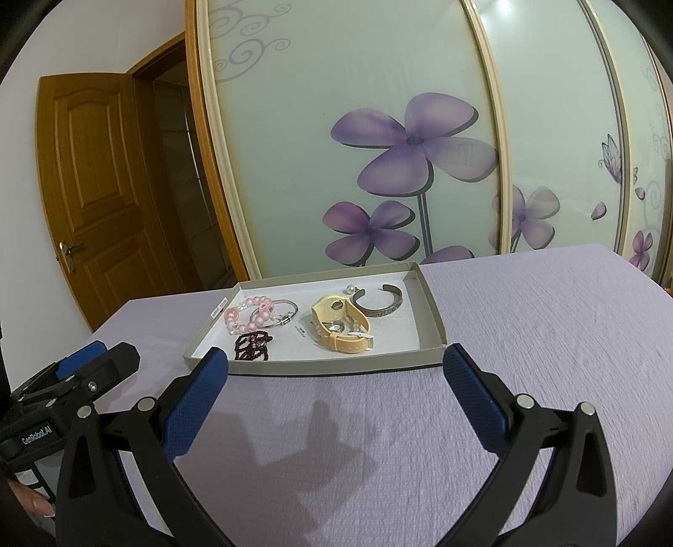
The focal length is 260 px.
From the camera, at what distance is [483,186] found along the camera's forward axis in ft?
2.138

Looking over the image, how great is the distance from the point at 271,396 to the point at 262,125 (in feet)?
2.250

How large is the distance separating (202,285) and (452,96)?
213.1 centimetres

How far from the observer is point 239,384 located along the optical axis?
0.822 feet

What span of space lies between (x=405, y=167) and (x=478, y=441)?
2.191ft

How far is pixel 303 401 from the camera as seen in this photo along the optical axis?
222mm

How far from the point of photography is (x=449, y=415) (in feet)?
0.580

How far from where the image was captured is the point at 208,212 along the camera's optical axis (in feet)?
7.445

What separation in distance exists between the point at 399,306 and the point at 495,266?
0.192 meters

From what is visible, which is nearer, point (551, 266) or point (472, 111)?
point (551, 266)

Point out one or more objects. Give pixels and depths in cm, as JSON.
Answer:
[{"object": "tabletop", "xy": [547, 337], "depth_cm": 21.2}, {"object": "tray", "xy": [433, 333], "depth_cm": 26.3}]

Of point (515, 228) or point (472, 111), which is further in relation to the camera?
point (515, 228)

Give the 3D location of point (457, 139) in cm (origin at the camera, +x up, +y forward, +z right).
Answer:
(37.6, 60.1, 34.2)

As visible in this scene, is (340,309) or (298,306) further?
(298,306)

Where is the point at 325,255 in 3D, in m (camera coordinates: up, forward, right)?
(0.054, 0.798, -0.033)

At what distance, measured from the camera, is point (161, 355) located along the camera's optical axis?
0.311 meters

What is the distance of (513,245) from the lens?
29.54 inches

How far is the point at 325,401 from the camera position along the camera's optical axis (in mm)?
218
